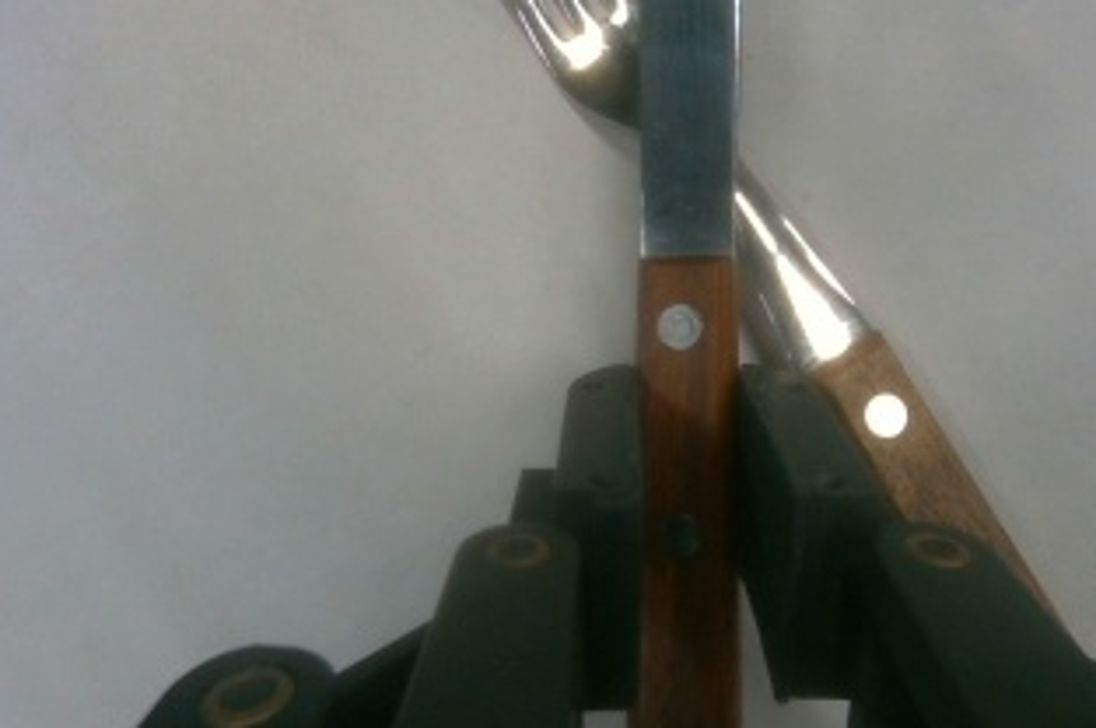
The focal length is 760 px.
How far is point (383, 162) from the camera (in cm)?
12.2
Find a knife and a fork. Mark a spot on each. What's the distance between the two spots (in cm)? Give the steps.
Knife: at (691, 481), depth ≈ 8.7 cm
Fork: at (831, 330), depth ≈ 9.8 cm
Gap across the image ≈ 2.6 cm
Depth gap = 9.8 − 8.7 = 1.1 cm
Distance = √(gap across the image² + depth gap²) = √(2.6² + 1.1²) = 2.8 cm
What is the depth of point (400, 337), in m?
0.12
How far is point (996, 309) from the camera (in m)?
0.12
